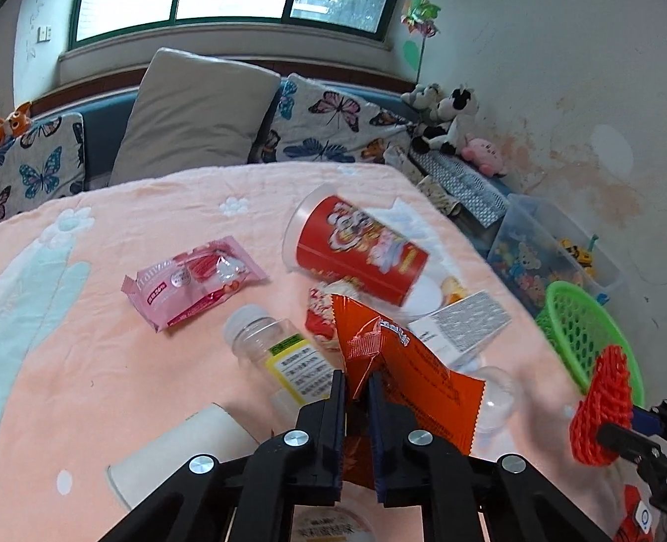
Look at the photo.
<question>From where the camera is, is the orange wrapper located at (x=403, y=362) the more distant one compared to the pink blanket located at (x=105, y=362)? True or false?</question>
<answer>false</answer>
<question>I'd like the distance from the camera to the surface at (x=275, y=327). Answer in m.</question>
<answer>0.198 m</answer>
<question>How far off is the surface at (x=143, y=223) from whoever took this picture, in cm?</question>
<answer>33.1 cm</answer>
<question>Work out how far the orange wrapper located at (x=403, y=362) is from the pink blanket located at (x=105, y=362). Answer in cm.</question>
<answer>23.7 cm</answer>
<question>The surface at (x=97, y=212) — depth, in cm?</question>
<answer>33.5 cm</answer>
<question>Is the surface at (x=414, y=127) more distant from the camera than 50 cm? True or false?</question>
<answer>true</answer>
